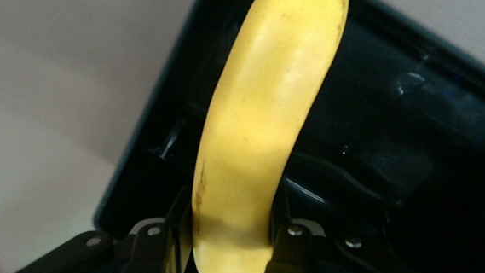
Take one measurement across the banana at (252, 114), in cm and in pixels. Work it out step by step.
Actual span ≈ 3.6 cm
Edges: (210, 101), (300, 129)
Apparent span = √((300 − 210)² + (129 − 101)²) = 94 px
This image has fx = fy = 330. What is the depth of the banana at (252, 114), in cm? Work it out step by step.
Distance = focal length × actual span ÷ apparent span = 330 × 3.6 ÷ 94 = 12.6 cm
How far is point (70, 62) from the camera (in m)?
0.32
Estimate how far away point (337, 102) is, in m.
0.29
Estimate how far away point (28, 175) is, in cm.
37.2
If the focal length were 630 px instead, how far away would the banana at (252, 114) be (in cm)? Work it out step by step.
Distance = focal length × actual span ÷ apparent span = 630 × 3.6 ÷ 94 = 24.1 cm
